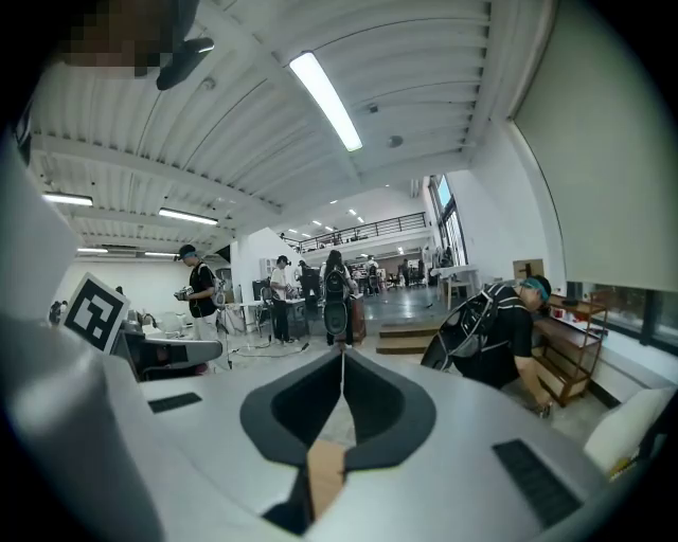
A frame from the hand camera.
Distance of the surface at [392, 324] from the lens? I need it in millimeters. 2436 mm
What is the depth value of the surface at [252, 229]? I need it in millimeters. 3643 mm
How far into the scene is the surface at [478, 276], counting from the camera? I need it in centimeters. 212.1 cm
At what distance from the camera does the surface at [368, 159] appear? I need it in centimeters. 216.1 cm
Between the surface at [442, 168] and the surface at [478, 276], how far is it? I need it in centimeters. 182.8 cm
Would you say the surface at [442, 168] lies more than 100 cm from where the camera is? yes
